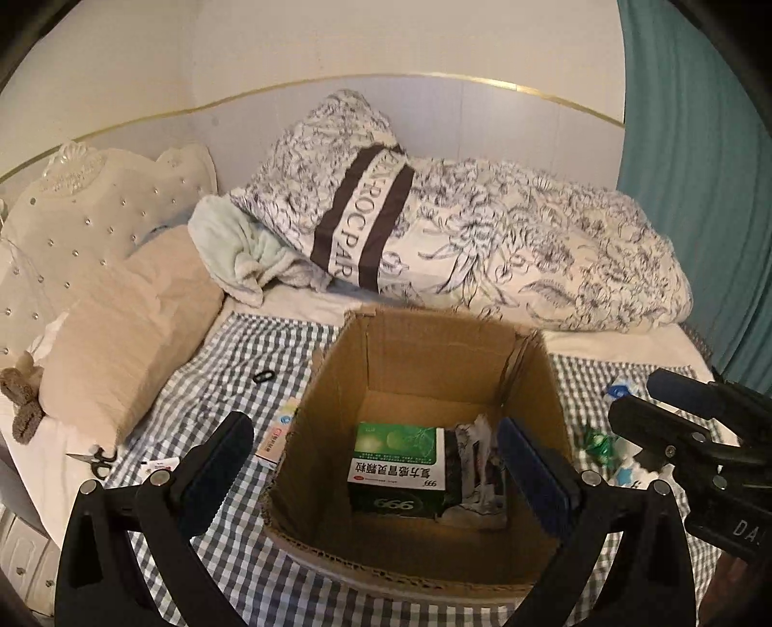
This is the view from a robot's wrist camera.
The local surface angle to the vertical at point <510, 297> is 19 degrees.
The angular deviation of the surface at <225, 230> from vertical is 53 degrees.
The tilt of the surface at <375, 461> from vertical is 85 degrees.
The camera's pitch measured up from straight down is 54 degrees.
